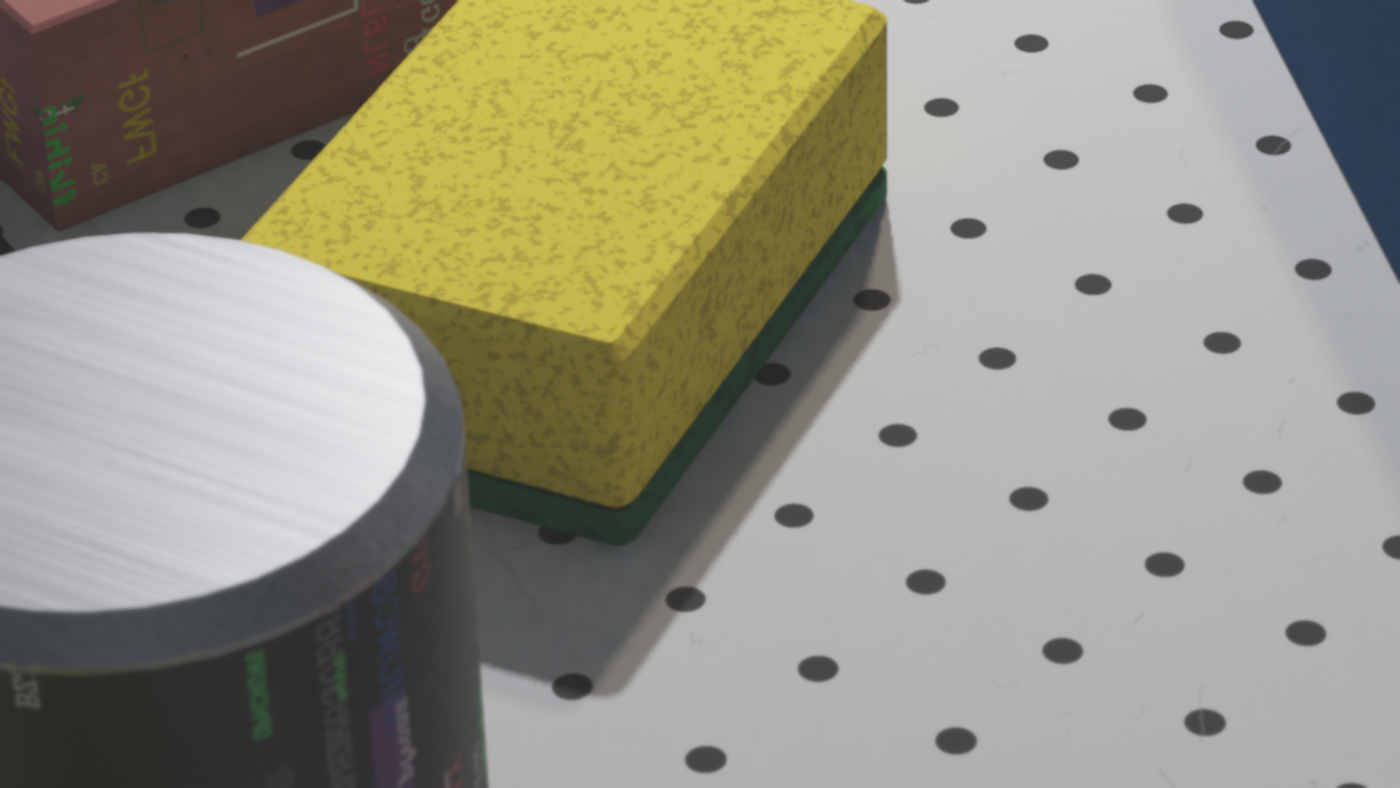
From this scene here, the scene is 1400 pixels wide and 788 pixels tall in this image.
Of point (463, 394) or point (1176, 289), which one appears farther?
point (1176, 289)

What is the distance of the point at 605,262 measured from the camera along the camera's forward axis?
651 millimetres

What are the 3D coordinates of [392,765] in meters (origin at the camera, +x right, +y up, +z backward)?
(-0.033, -0.039, -0.502)

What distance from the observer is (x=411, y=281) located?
649 millimetres

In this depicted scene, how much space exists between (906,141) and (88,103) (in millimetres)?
127

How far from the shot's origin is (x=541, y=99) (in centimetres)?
68.4

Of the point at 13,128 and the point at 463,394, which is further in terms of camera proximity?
the point at 13,128

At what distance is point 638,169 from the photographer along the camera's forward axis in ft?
2.196

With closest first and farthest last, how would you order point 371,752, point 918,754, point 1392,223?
point 371,752 < point 918,754 < point 1392,223

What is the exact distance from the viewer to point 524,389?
646mm

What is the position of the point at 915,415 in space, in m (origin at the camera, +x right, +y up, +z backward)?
(0.031, -0.003, -0.679)

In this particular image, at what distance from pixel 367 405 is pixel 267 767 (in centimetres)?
4.1

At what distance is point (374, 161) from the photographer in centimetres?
67.2

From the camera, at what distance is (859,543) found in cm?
65.6

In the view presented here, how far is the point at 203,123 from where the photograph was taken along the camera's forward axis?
726mm

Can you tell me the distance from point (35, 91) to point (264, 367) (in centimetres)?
20.9

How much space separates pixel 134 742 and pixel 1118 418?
0.756ft

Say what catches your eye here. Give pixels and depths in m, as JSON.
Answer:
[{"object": "sponge", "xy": [602, 224], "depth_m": 0.659}]
